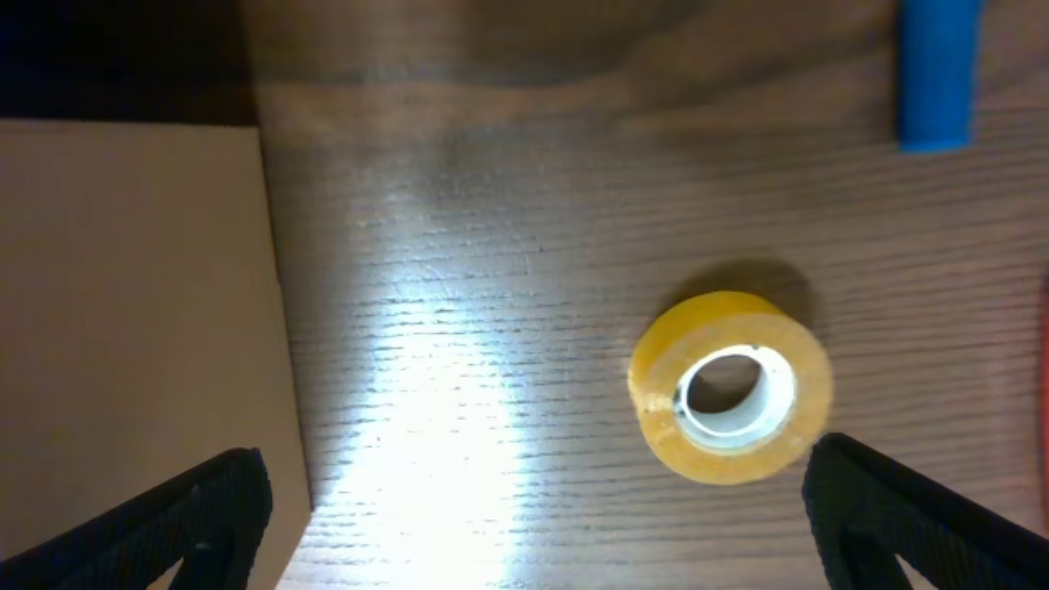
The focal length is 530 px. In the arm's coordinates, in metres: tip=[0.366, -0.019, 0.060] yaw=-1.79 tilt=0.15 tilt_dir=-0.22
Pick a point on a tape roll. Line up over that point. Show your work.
Tape roll: pixel (730, 448)
Spot straight below the gripper: (520, 339)
Offset right in the picture ≈ 0.063 m
Offset up in the picture ≈ -0.029 m
Picture right, in the arm's axes = (cos(yaw), sin(yaw)) = (cos(-1.79), sin(-1.79)) = (-0.217, -0.976)
Picture up, in the arm's axes = (-sin(yaw), cos(yaw)) = (0.976, -0.217)
Move = offset right × picture right + offset up × picture up = 0.063 × (-0.217, -0.976) + (-0.029) × (0.976, -0.217) = (-0.042, -0.055) m
Goal = tip + move = (0.366, -0.019) + (-0.042, -0.055) = (0.324, -0.074) m
Distance to move = √((-0.042)² + (-0.055)²) = 0.069 m
Lined up to begin with (within 0.02 m)? 0.069 ≥ 0.02, so no
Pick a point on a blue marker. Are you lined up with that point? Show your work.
Blue marker: pixel (938, 41)
Spot straight below the gripper: (520, 339)
Offset right in the picture ≈ 0.101 m
Offset up in the picture ≈ 0.083 m
Picture right, in the arm's axes = (cos(yaw), sin(yaw)) = (cos(-1.79), sin(-1.79)) = (-0.217, -0.976)
Picture up, in the arm's axes = (-sin(yaw), cos(yaw)) = (0.976, -0.217)
Move = offset right × picture right + offset up × picture up = 0.101 × (-0.217, -0.976) + 0.083 × (0.976, -0.217) = (0.059, -0.117) m
Goal = tip + move = (0.366, -0.019) + (0.059, -0.117) = (0.425, -0.136) m
Distance to move = √(0.059² + (-0.117)²) = 0.131 m
Lined up (within 0.02 m)? 0.131 ≥ 0.02, so no
